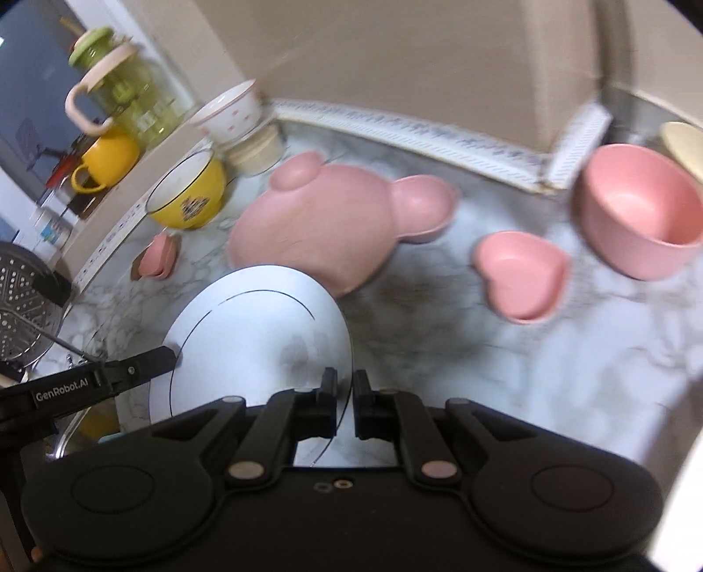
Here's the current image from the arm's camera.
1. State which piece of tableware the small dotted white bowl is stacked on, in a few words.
A cream-coloured cup or container
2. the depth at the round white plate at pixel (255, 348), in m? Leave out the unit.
0.197
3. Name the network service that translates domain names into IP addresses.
DNS (Domain Name System)
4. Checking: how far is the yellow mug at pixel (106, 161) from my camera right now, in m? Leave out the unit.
0.386
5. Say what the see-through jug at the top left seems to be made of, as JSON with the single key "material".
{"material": "glass or clear plastic"}
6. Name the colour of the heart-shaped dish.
Pink
